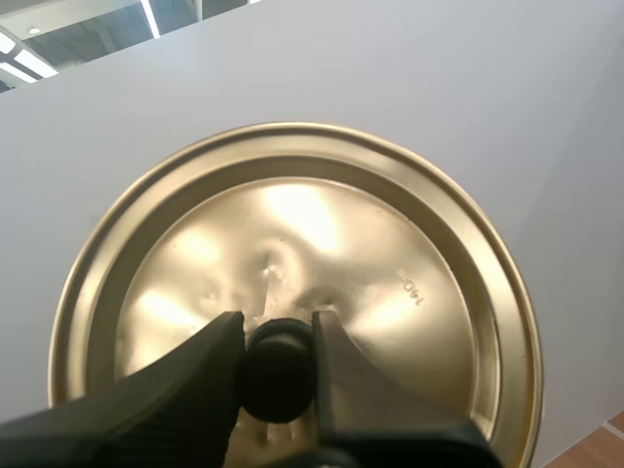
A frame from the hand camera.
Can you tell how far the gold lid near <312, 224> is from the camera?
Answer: Estimated at 14.8 cm.
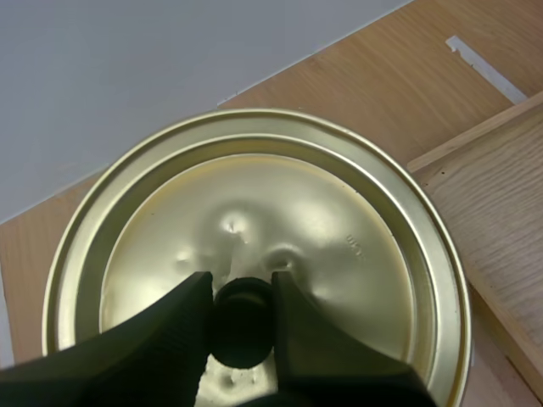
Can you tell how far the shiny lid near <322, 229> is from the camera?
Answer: Estimated at 14.2 cm.
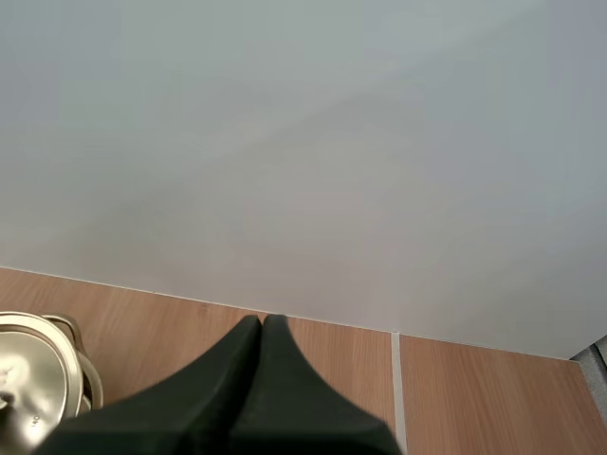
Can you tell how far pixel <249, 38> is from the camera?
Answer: Estimated at 25.9 cm.
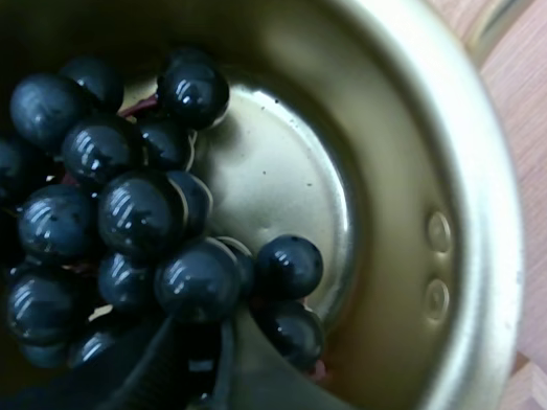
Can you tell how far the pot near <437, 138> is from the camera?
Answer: Estimated at 8.3 cm.
